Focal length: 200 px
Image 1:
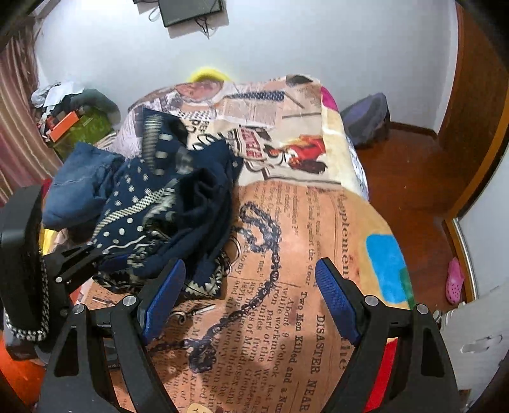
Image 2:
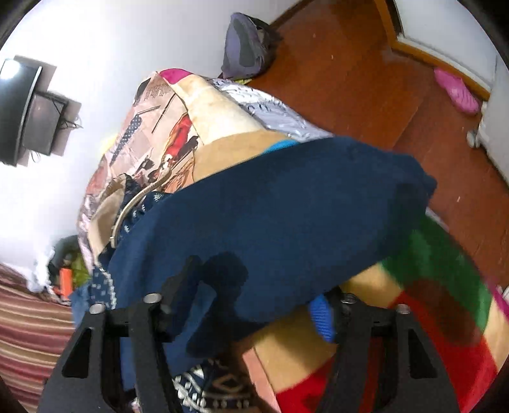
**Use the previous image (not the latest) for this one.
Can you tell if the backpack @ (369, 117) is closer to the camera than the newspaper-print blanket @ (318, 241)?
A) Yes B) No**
B

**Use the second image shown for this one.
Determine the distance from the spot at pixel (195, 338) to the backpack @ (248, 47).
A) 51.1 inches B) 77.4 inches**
A

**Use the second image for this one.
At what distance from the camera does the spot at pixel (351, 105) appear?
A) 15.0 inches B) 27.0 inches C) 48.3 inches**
B

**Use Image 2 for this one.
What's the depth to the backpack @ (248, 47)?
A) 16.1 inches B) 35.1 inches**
B

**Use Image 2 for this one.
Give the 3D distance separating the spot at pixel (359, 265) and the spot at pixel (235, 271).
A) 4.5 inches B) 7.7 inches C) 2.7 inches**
C

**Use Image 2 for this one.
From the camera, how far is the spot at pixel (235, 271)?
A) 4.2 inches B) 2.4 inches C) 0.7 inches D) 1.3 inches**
A

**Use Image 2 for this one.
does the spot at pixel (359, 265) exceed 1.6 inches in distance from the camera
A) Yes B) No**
A

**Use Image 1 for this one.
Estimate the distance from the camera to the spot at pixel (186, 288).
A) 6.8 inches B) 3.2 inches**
A

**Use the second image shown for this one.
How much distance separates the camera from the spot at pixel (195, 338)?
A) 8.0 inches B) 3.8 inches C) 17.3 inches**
B

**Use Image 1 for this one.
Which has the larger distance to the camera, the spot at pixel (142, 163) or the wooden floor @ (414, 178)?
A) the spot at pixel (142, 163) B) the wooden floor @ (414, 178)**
B

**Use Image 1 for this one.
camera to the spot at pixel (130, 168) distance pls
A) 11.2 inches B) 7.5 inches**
A

